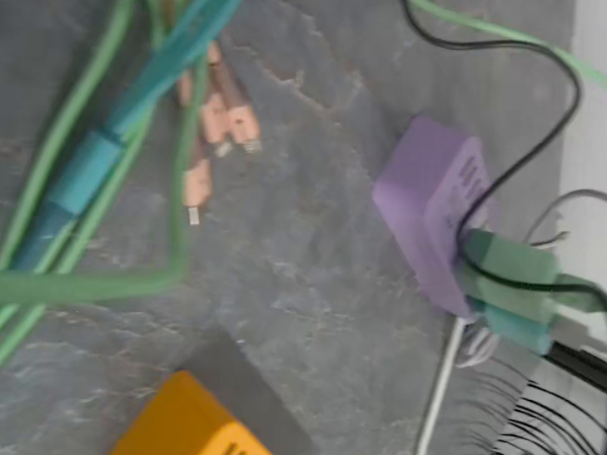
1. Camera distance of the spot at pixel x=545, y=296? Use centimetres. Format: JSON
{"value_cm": 29.7}
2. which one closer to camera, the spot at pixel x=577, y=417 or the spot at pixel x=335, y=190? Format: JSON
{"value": "spot at pixel x=335, y=190"}
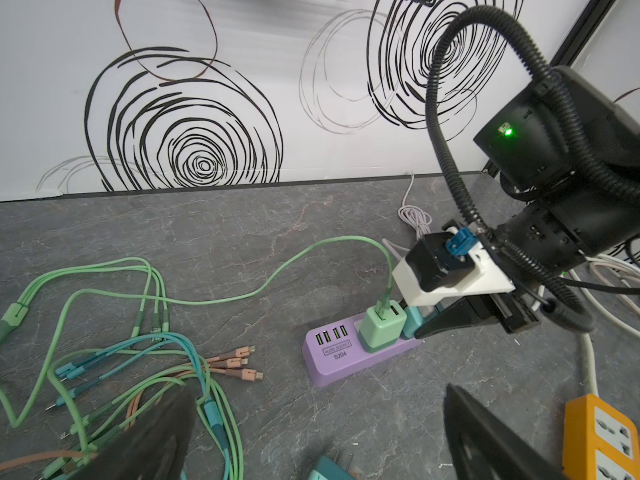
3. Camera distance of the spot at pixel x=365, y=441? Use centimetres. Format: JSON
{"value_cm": 26.6}
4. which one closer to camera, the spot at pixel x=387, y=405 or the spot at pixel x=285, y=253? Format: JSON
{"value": "spot at pixel x=387, y=405"}
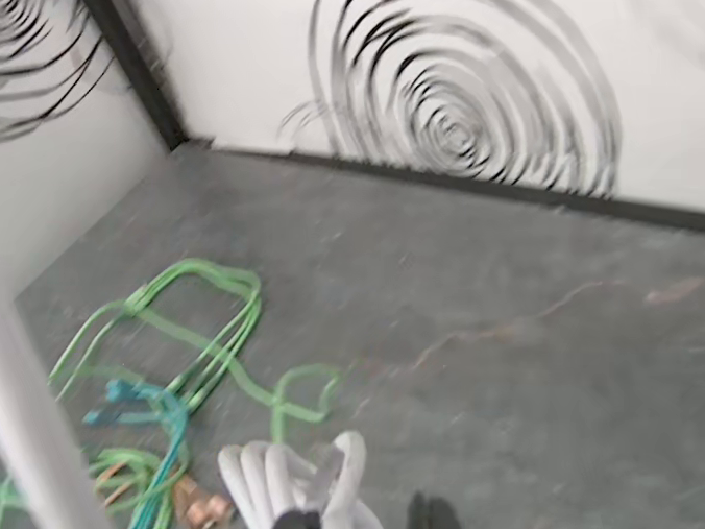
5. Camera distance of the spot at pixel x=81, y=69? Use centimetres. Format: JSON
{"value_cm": 82.1}
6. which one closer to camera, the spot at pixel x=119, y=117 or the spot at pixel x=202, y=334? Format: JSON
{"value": "spot at pixel x=202, y=334"}
